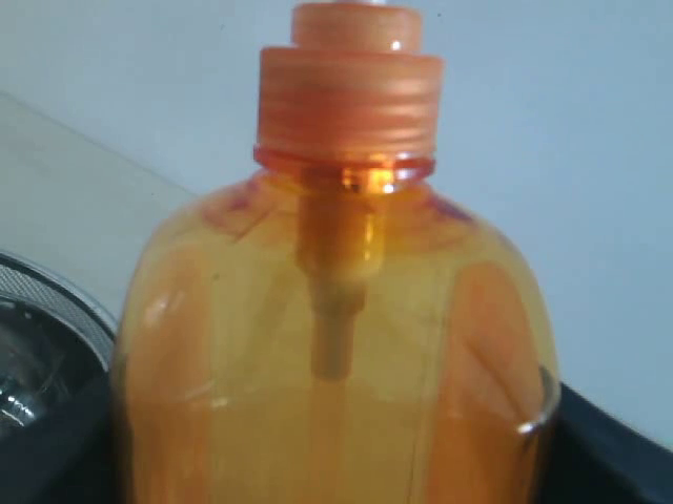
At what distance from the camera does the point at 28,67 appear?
It's roughly 54.6 centimeters from the lens.
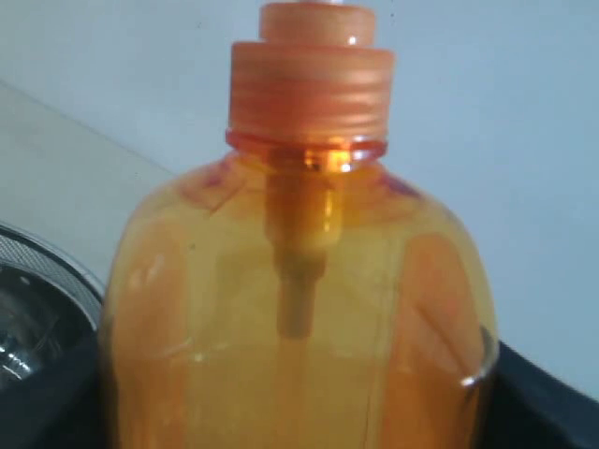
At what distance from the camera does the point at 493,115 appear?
It's roughly 42.6 centimeters from the lens.
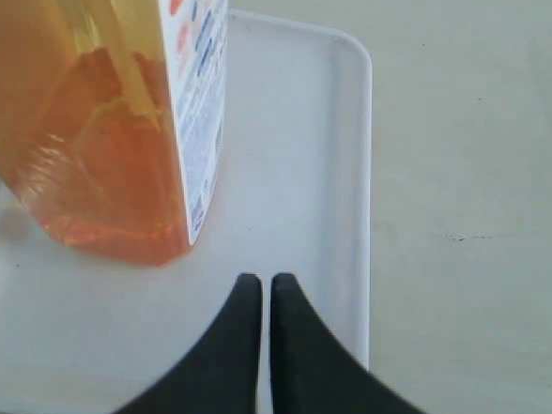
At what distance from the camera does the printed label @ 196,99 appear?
It's roughly 15.6 centimeters from the lens.
